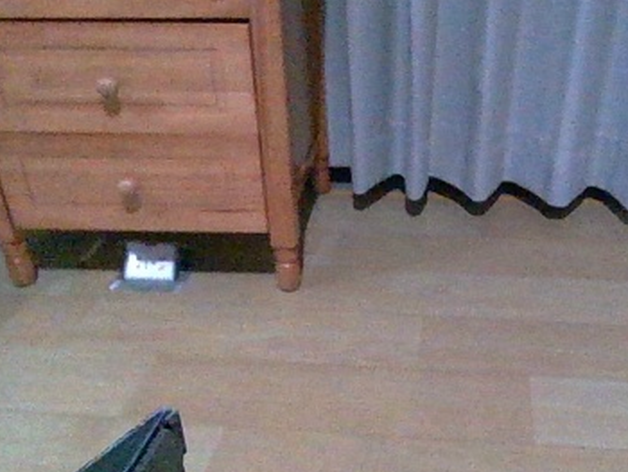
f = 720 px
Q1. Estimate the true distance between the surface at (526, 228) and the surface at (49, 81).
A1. 79.1 centimeters.

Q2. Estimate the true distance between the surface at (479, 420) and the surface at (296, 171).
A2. 43.4 centimeters.

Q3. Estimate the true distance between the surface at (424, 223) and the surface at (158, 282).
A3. 47.2 centimeters.

